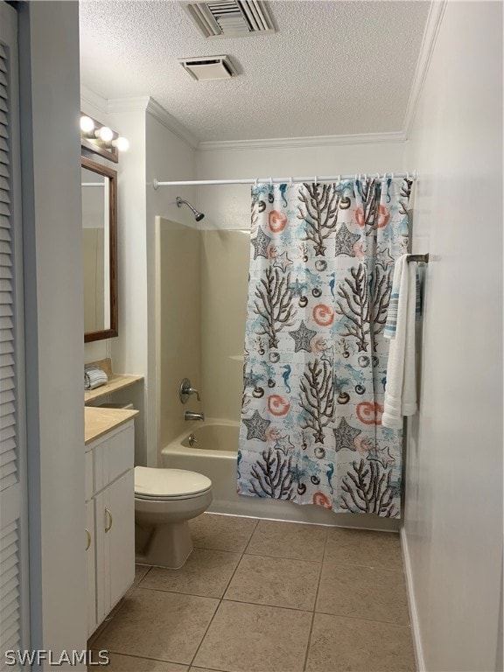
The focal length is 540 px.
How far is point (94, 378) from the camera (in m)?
2.850
